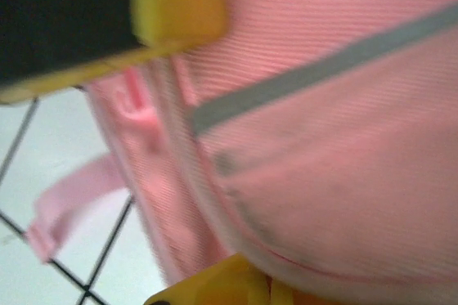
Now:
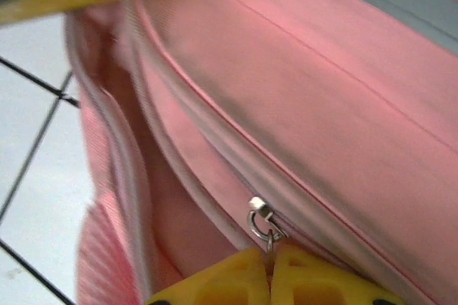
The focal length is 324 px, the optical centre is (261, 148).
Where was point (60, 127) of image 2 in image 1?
[50, 101]
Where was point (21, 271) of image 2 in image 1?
[15, 237]
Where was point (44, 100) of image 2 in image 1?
hidden
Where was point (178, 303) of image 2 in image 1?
on the gripper
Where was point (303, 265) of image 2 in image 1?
on the gripper
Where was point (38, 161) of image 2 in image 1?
[30, 134]
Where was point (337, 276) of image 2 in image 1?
on the gripper
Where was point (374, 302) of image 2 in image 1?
on the gripper
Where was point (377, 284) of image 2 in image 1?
on the gripper
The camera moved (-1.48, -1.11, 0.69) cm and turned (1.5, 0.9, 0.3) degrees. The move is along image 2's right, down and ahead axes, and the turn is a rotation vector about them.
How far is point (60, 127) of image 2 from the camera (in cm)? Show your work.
Match in image 1: (50, 101)
Lens distortion: small
Corrected for the turn = (50, 101) rotated by (-1.5, -0.9, -0.3) degrees = (43, 110)
Disparity in x = 43 − 60 = -17 px
Pixels from centre = 43 − 261 = -218 px
Depth = (focal length × move right − pixels from centre × move ahead) / disparity = (324 × (-1.48) − (-218) × 0.69) / (-17) = (-479.52 − (-150.42)) / (-17) = -329.1 / (-17) = 19.4 cm
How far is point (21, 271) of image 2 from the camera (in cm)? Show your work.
Match in image 1: (15, 237)
Lens distortion: small
Corrected for the turn = (15, 237) rotated by (-1.5, -0.9, -0.3) degrees = (5, 249)
Disparity in y = 249 − 271 = -22 px
Pixels from centre = 249 − 148 = 101 px
Depth = (focal length × move down − pixels from centre × move ahead) / disparity = (324 × (-1.11) − 101 × 0.69) / (-22) = (-359.64 − 69.69) / (-22) = -429.33 / (-22) = 19.5 cm
